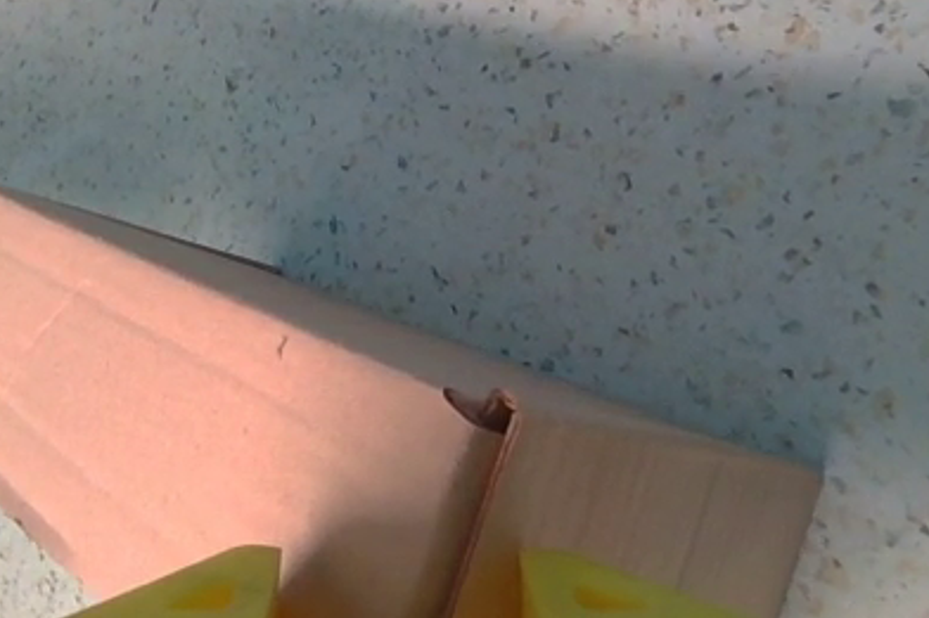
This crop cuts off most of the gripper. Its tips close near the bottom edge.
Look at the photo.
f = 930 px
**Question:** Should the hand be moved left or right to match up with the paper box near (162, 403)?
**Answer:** left

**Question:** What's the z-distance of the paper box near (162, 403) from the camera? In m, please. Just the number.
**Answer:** 0.116

